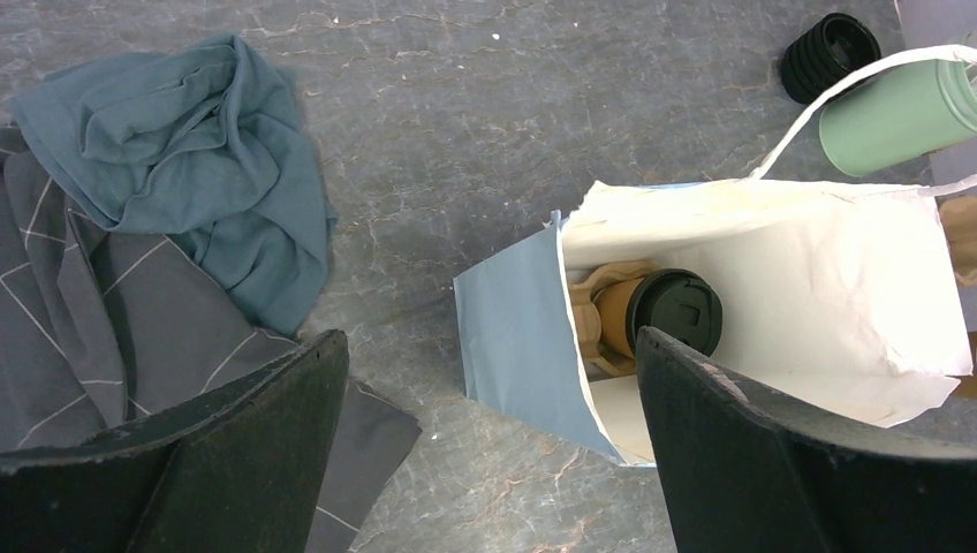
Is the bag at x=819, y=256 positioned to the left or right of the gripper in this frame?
right
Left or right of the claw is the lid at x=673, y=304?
right
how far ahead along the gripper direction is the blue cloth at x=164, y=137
around 7.9 inches
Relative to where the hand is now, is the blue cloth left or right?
left
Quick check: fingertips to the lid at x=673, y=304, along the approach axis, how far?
around 5.9 inches
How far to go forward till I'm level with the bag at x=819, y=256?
around 5.5 inches
